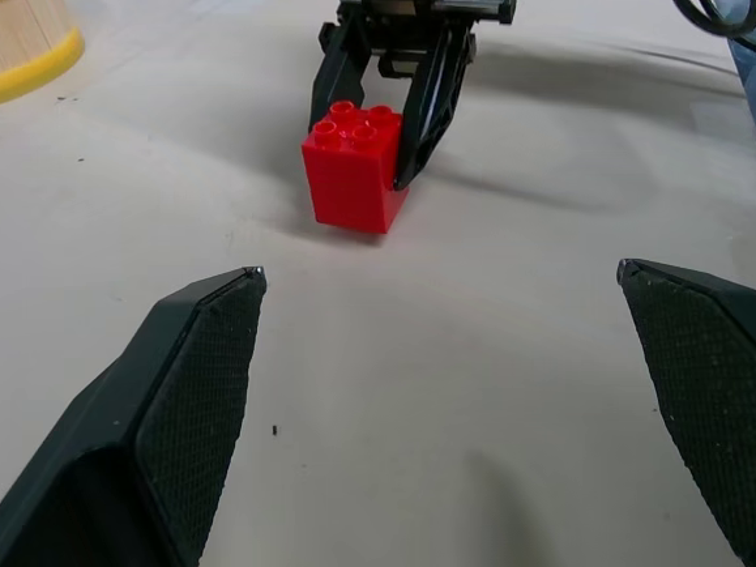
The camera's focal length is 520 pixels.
From the image, the width of the cube at (357, 169) is estimated at 34 mm.
The maximum extent of the cube at (357, 169) is roughly 51 mm.
